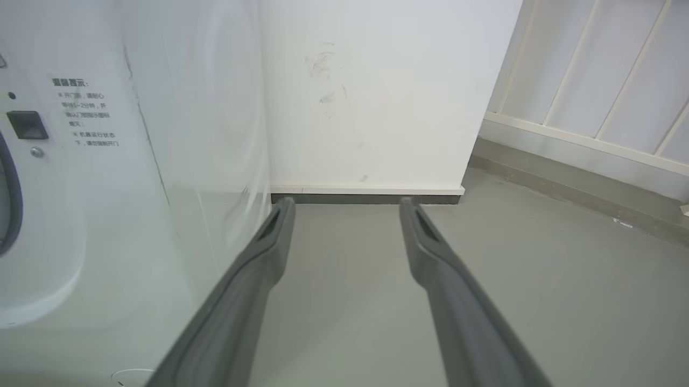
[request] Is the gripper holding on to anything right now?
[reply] No, its two fingers are open with nothing between them.
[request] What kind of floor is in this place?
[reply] It is a smooth, plain grey floor.
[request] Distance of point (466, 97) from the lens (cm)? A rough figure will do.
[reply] 79 cm
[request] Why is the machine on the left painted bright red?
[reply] It isn't red; it's white.
